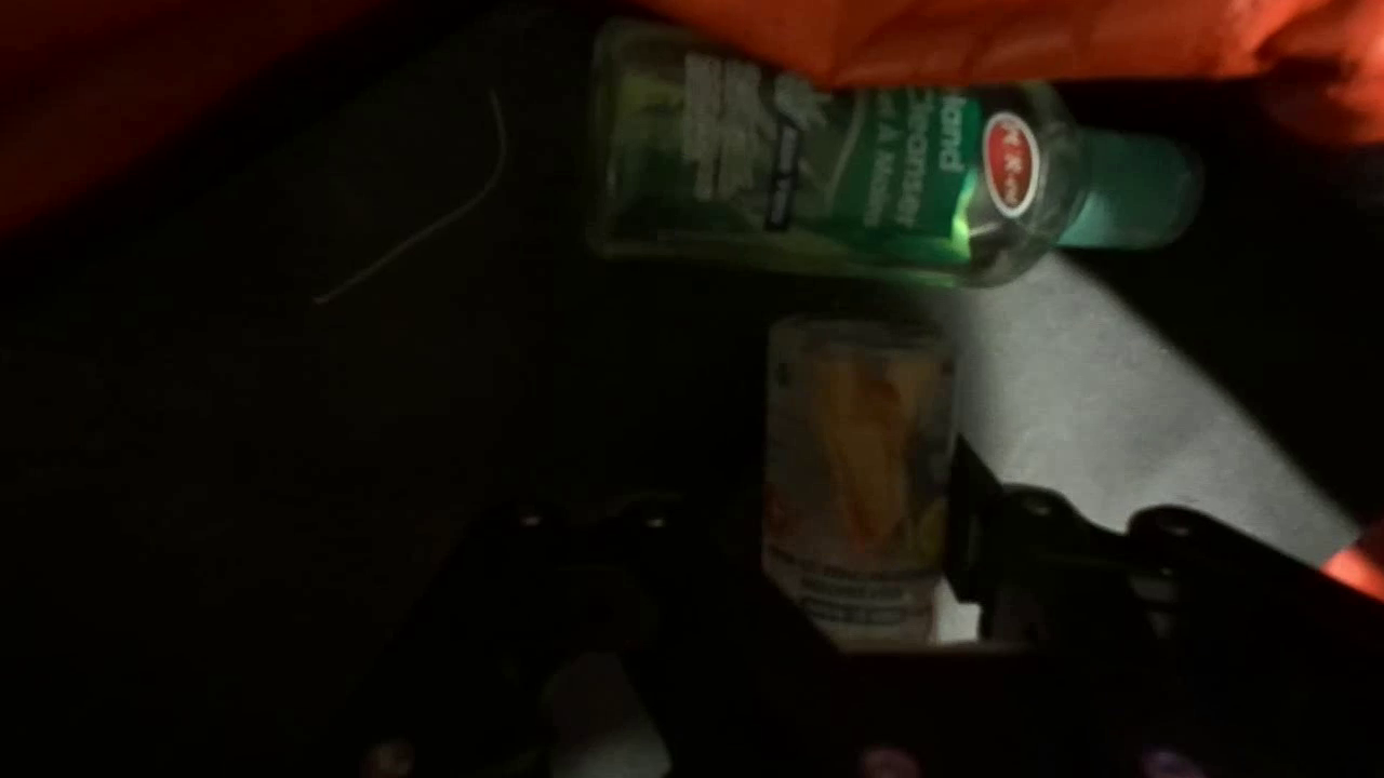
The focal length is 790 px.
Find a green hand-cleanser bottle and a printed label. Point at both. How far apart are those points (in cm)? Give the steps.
Green hand-cleanser bottle: pixel (920, 182), depth: about 13.3 cm
Printed label: pixel (1011, 144), depth: about 13.7 cm
Difference in the image plane: about 1.8 cm
Depth difference = 13.7 - 13.3 = 0.4 cm
Distance = sqrt(difference in the image plane^2 + depth difference^2) = sqrt(1.8^2 + 0.4^2) = 1.8 cm
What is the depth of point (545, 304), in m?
0.149
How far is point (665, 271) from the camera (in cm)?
15.3
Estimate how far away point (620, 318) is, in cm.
15.3
